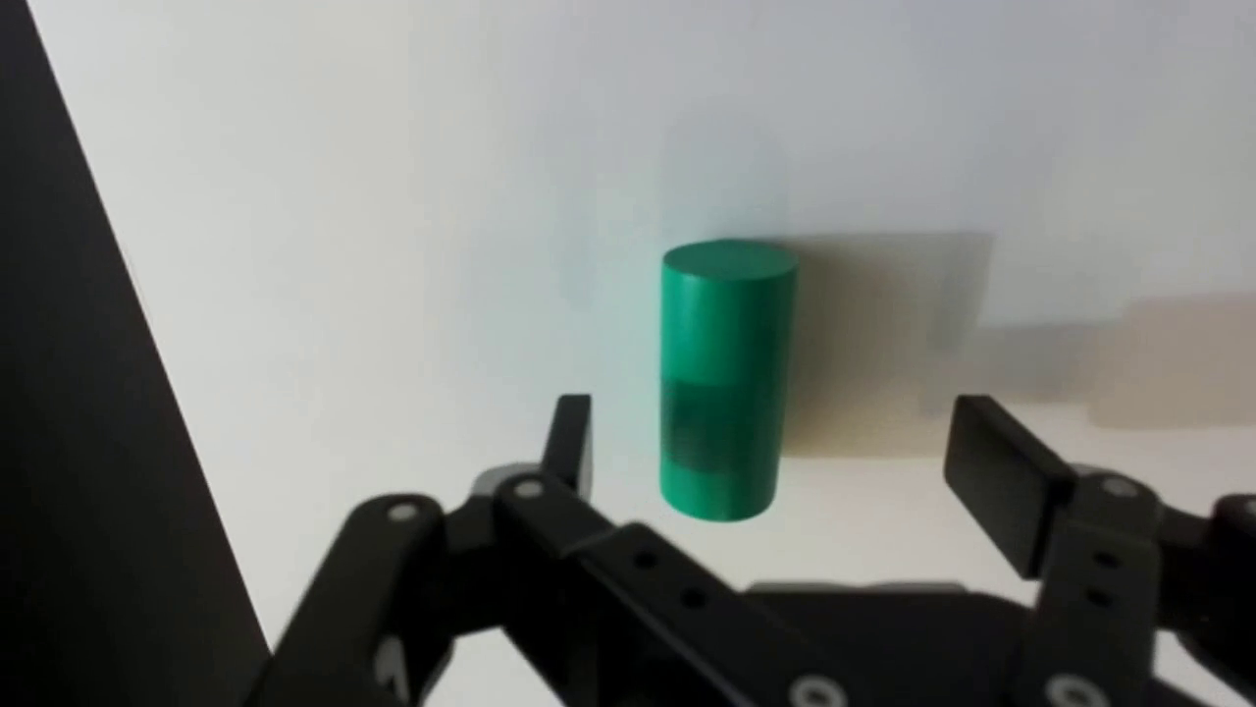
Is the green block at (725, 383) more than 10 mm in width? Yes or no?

yes

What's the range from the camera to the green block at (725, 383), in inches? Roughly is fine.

6 in or so.

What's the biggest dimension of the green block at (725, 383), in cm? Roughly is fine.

close to 6 cm

